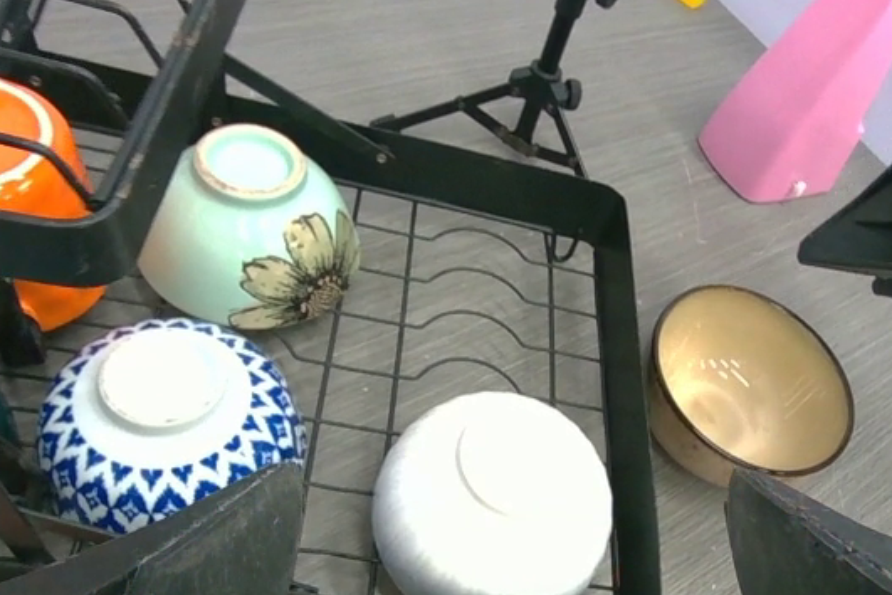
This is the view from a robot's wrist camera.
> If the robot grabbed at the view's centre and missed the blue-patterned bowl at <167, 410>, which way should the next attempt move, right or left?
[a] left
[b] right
a
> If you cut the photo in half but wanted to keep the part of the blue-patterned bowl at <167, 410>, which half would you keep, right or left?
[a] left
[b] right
a
